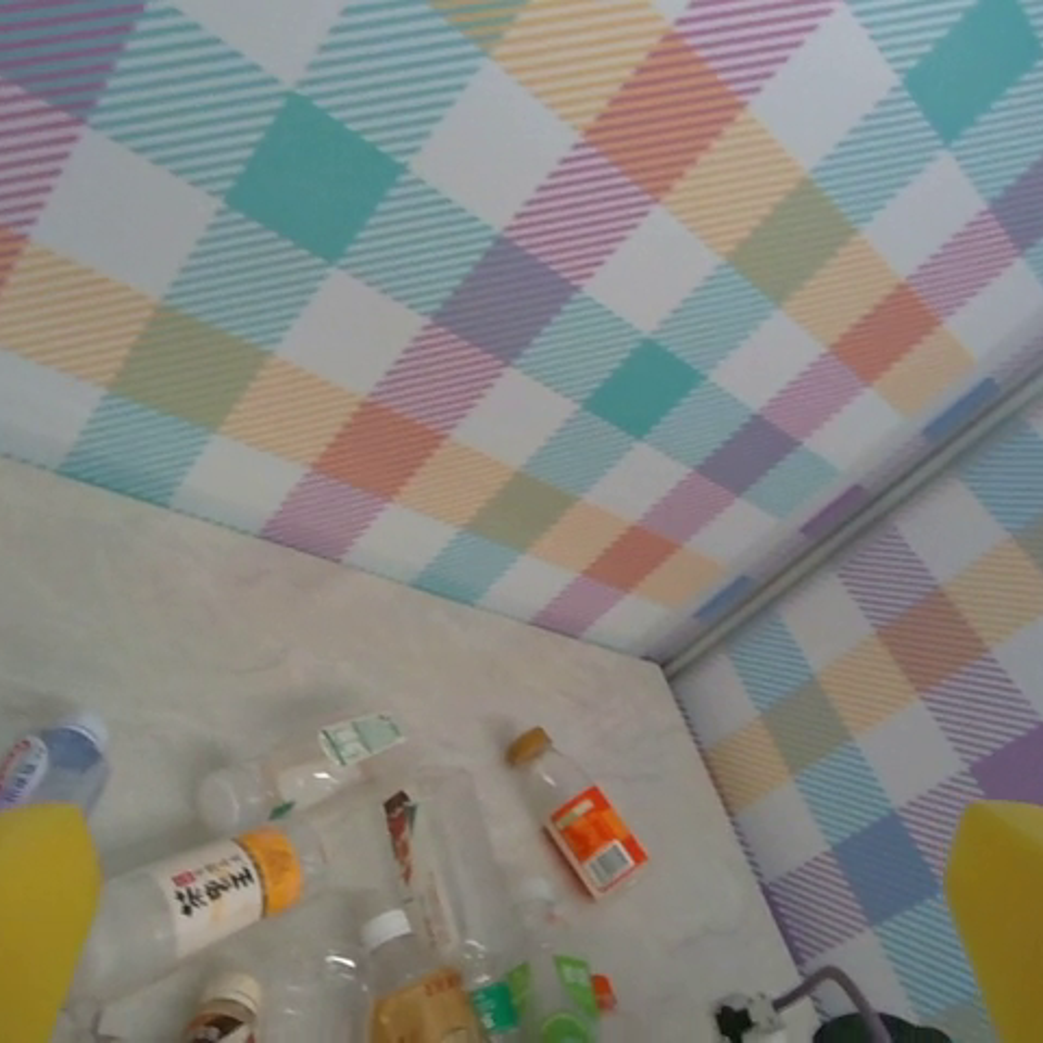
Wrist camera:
**For a person standing opposite the camera and facing it, which side of the white cap located at 387,924 is the orange-capped bottle located at 576,813 on from their point of view, left or right?
A) left B) right**
A

**Imagine looking back at the camera from the far side of the scene. Would the orange-capped bottle located at 576,813 be on your left or right compared to the white cap located at 387,924?
A) right B) left**
B

